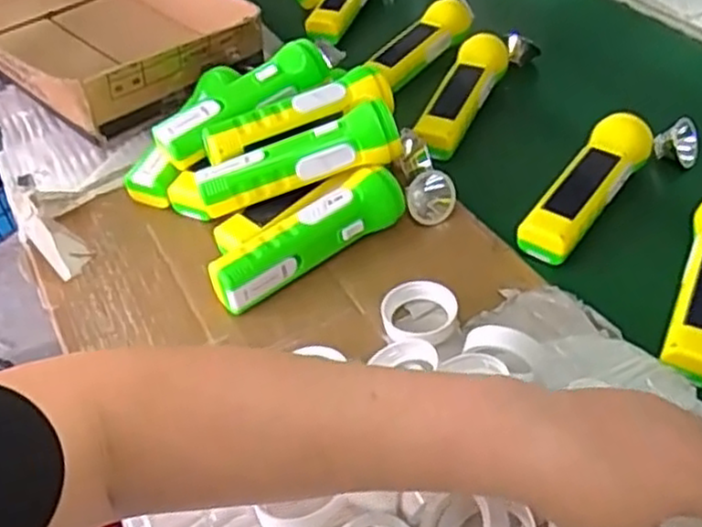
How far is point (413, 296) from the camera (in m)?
0.524
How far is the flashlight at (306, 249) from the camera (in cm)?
56.9
